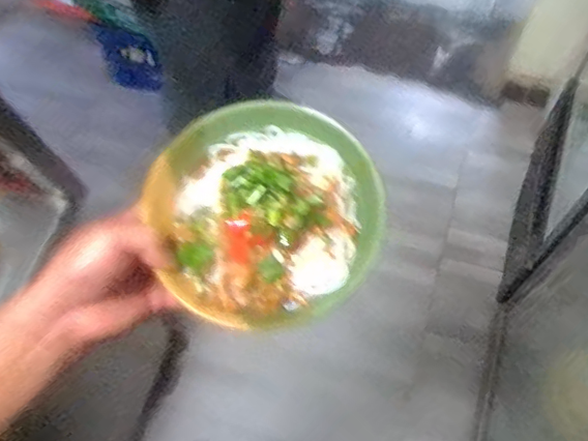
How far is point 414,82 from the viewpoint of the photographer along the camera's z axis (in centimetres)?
204.4

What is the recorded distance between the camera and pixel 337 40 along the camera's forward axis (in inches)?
83.57

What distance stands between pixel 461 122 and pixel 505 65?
231 mm

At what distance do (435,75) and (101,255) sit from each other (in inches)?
70.37

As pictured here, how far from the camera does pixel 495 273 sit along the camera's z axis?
5.337ft

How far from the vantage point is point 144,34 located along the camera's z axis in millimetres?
1719

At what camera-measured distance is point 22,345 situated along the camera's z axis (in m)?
0.426

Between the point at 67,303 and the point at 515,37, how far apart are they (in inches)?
66.11

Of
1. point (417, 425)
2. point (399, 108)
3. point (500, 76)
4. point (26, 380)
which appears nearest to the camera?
point (26, 380)

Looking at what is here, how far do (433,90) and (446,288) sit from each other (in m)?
0.752

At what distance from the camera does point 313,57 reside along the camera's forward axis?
6.962 ft

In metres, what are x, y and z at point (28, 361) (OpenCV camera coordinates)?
(-0.192, 0.102, 0.426)

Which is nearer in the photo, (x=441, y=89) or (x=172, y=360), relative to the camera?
(x=172, y=360)

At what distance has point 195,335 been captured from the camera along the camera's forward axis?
1.550 meters

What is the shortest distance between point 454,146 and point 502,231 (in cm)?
32.8

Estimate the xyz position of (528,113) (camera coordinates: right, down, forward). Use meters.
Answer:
(0.739, -0.337, 1.789)

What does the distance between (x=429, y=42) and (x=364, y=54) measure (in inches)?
9.13

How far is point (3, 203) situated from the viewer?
0.961 m

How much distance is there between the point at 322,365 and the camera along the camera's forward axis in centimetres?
157.4

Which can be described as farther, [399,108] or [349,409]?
[399,108]

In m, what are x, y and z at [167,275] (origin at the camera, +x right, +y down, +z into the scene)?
(-0.094, 0.041, 0.434)

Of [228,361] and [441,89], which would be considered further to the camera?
[441,89]

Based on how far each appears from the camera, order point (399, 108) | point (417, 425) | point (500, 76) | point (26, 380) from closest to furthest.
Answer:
point (26, 380) < point (417, 425) < point (500, 76) < point (399, 108)
